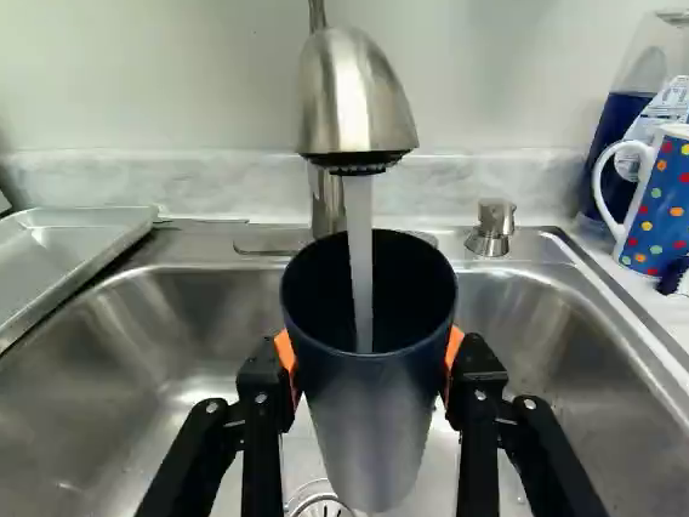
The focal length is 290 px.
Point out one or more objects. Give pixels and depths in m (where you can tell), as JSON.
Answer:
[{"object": "polka-dot mug", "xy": [684, 199], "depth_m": 0.241}, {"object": "cup", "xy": [369, 422], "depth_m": 0.104}, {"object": "faucet", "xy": [353, 102]}]

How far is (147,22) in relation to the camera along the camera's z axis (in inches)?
14.32

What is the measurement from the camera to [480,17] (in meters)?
0.324

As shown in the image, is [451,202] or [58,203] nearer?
[451,202]

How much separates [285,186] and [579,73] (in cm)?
40.2

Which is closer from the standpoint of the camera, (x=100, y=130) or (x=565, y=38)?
(x=565, y=38)

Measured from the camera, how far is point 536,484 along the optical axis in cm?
9.3

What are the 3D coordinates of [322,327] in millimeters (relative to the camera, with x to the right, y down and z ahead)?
(-11, 35, 147)

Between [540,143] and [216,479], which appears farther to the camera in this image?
[540,143]

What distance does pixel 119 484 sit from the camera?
0.337 metres

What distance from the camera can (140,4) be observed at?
1.163ft

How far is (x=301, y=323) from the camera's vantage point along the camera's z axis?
131 mm

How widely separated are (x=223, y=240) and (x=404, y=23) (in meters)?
0.342

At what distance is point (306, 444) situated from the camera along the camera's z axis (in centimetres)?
37.7

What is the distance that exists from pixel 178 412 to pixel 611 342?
20.32 inches

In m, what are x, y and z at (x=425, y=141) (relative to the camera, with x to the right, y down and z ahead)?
(0.112, -0.161, 0.402)

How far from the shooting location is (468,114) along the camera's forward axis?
379 mm

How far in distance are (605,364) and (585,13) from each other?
381 millimetres
